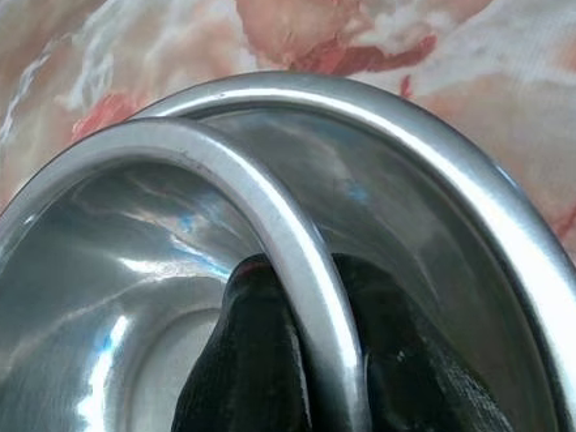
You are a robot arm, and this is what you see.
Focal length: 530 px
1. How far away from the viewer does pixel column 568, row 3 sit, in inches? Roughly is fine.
It's about 6 inches away.
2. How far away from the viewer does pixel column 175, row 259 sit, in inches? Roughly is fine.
It's about 6 inches away.
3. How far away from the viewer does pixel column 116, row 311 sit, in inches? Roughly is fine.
It's about 6 inches away.
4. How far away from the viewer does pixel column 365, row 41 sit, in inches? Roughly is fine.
It's about 7 inches away.
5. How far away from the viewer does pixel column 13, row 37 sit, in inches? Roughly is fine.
It's about 14 inches away.
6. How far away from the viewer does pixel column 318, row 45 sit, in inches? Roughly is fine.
It's about 8 inches away.
